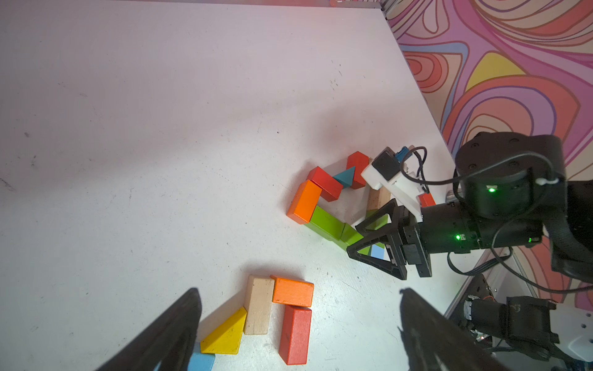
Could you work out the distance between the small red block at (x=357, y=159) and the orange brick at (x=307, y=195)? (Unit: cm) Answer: 13.2 cm
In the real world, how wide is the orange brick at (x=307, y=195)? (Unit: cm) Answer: 3.6 cm
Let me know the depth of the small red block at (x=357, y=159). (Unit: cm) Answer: 39.5 cm
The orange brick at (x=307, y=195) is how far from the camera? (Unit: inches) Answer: 13.0 in
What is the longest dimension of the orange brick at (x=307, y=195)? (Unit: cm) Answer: 6.4 cm
